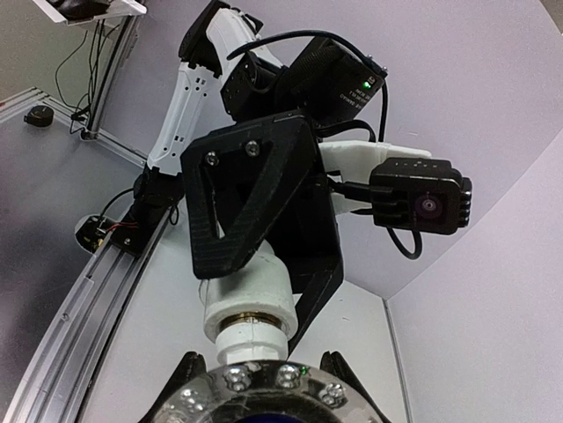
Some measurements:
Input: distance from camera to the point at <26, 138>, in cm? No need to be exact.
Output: About 54 cm.
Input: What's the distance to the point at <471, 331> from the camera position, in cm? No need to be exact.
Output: Depth: 65 cm.
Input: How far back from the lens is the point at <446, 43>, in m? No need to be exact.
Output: Roughly 0.54 m from the viewpoint.
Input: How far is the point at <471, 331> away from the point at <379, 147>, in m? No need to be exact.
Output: Around 0.76 m, point to point.
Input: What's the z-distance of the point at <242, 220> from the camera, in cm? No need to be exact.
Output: I'd estimate 11 cm.
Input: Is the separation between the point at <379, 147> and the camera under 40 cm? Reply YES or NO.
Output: YES
